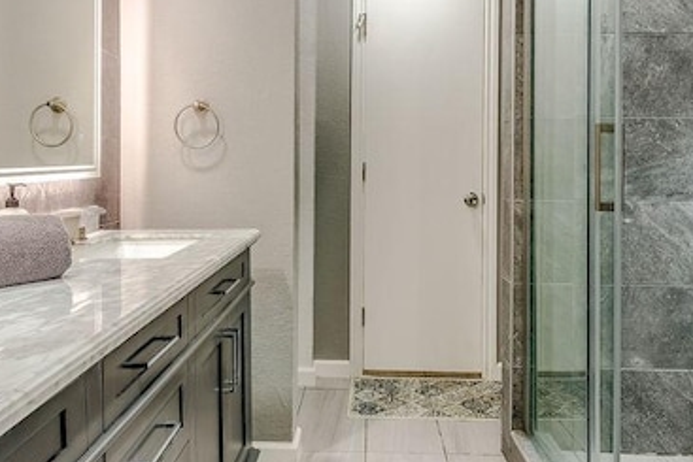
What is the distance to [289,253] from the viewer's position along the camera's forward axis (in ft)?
8.35

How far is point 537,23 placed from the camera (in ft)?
7.76

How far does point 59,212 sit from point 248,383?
804mm

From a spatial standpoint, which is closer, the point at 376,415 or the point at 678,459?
the point at 678,459

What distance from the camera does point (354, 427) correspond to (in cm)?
301

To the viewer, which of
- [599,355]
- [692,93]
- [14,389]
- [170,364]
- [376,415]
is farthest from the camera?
[376,415]

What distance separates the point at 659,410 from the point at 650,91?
1.16 meters

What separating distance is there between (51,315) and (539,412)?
6.17ft

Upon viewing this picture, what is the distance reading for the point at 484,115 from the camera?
136 inches

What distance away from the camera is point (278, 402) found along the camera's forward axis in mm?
2594

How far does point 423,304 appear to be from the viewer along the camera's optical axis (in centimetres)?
359

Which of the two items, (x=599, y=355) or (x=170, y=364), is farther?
(x=599, y=355)

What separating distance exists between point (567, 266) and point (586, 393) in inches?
15.0

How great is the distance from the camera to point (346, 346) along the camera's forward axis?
3617 millimetres

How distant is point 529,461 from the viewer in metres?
2.38

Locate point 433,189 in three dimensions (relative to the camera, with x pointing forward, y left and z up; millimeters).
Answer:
(3531, -457, 222)

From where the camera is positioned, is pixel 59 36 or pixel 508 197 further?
pixel 508 197

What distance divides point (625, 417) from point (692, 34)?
4.61 ft

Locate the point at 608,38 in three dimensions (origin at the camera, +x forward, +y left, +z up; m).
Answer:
(1.82, -0.73, 0.53)

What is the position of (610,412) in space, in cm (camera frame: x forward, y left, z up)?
(188, -72, -49)

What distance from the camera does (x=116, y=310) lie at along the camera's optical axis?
1.10 meters

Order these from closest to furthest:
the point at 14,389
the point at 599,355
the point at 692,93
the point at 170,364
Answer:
the point at 14,389 → the point at 170,364 → the point at 599,355 → the point at 692,93

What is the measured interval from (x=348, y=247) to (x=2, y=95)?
2112 mm
